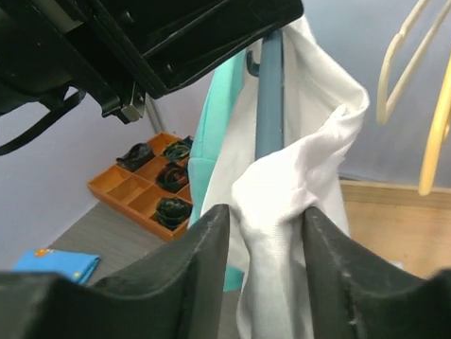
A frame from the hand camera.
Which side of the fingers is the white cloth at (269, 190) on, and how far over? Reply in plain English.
Around 2 millimetres to the right.

